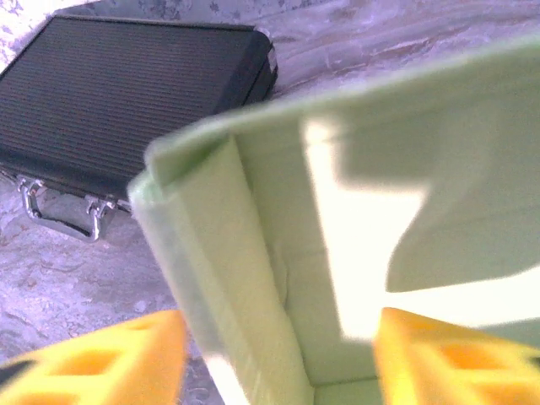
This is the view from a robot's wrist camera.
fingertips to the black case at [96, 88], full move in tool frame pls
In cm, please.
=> left 18.0 cm, then up 3.4 cm, then forward 27.0 cm
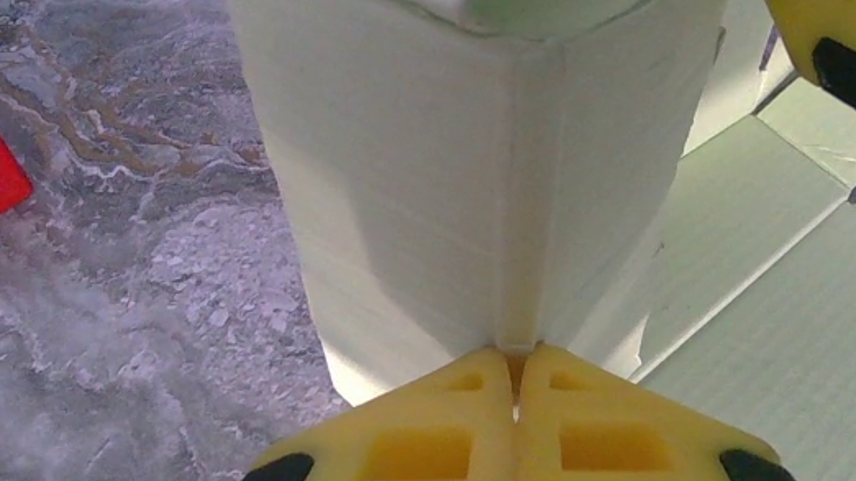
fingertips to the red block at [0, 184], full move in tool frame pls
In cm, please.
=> left 11.7 cm, then up 0.1 cm, then forward 5.7 cm
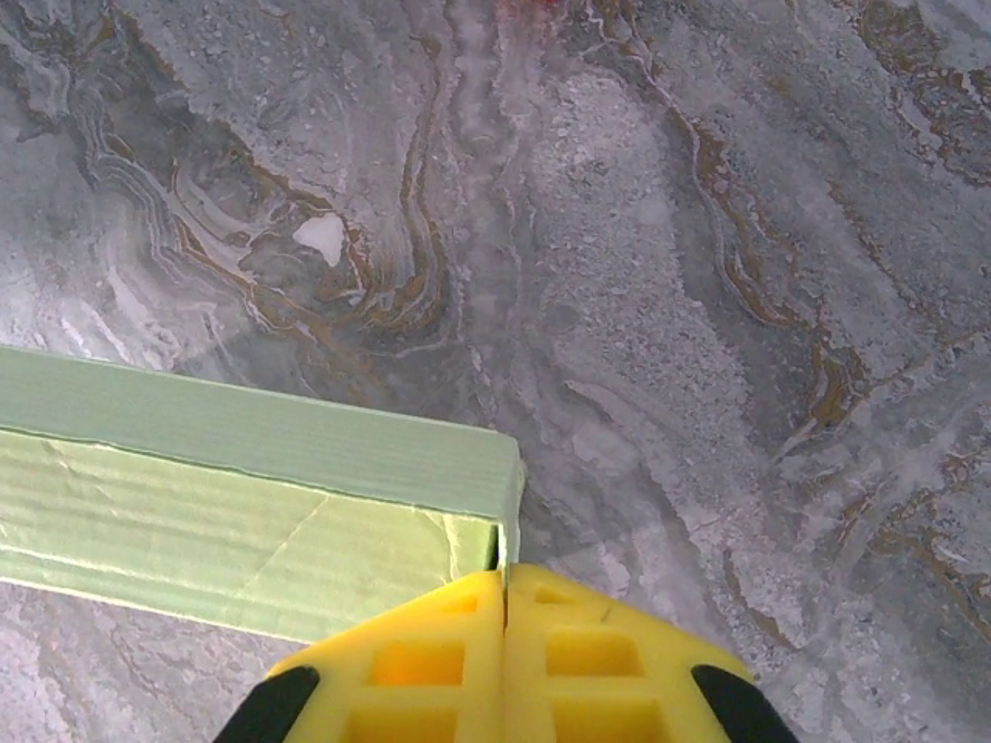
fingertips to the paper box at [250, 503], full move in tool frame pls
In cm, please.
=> left 4.6 cm, then up 0.3 cm, then forward 2.1 cm
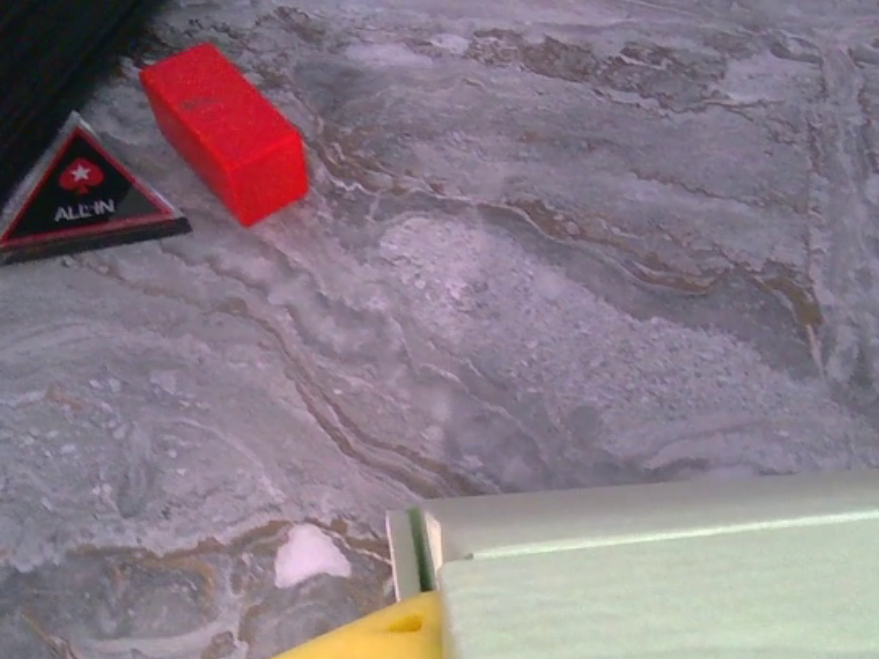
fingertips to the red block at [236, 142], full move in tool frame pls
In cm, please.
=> left 7.3 cm, then up 5.5 cm, then forward 16.0 cm
